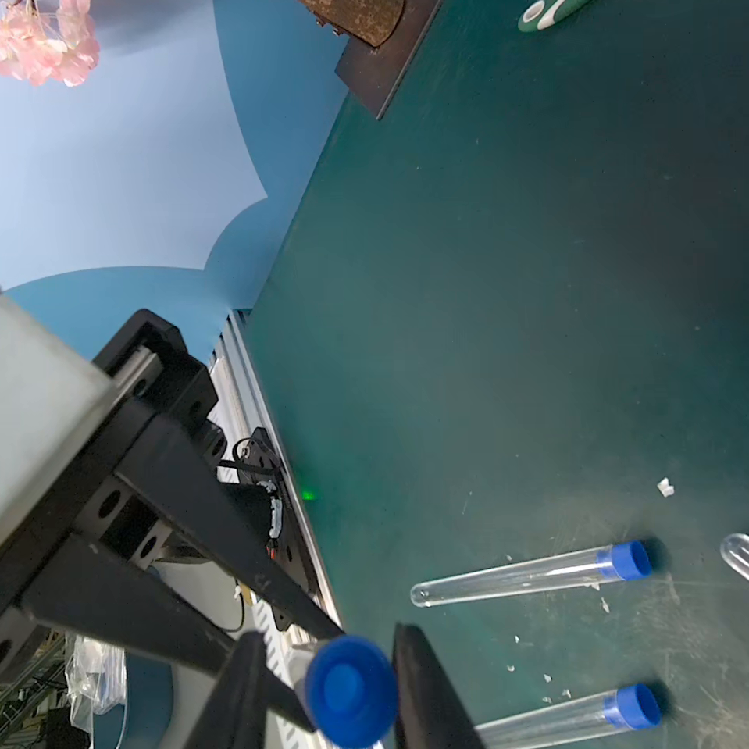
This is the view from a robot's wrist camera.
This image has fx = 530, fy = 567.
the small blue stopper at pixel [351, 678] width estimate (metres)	0.015
